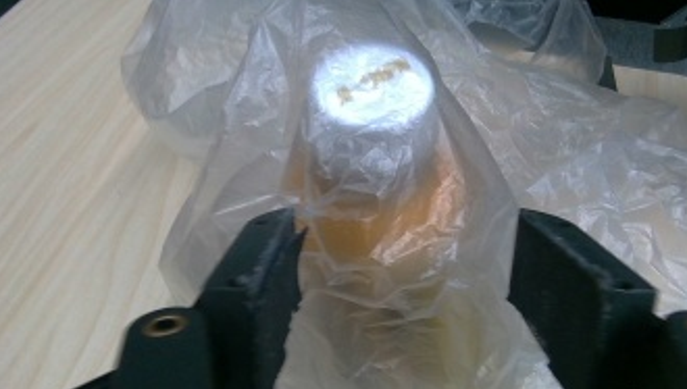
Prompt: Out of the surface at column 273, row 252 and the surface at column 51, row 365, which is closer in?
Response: Closer: the surface at column 273, row 252

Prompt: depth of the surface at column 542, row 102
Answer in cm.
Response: The depth is 24.8 cm.

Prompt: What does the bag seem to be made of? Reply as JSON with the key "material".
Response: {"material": "plastic"}

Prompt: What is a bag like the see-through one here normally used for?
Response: It is normally used for carrying or holding things.

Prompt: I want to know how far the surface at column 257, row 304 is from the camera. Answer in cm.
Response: 6.9 cm.

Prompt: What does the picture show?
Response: Two black gripper fingers are on either side of a translucent plastic bag with something orange inside, over a light wood-look surface.

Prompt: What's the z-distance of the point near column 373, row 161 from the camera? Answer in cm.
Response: Approximately 9.9 cm.

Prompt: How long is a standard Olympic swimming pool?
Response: 50 metres

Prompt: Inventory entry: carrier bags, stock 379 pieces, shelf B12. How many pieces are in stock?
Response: There are 379 pieces in stock.

